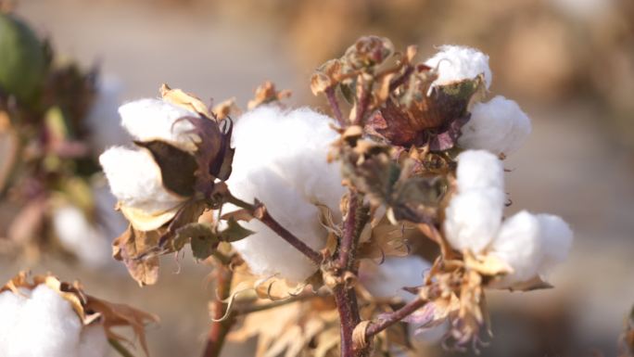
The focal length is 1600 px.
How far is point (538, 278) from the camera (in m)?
0.666
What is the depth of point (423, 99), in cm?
69.4
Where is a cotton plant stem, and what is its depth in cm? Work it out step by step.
Location: (276, 227)
Opposite edges: (228, 194), (321, 261)
Apparent span = √((321 - 228)² + (261 - 194)²) = 115 px
Real span ≈ 4.9 cm
Distance = focal length × real span / apparent span = 1600 × 4.9 / 115 = 68.2 cm
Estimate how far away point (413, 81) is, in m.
0.683
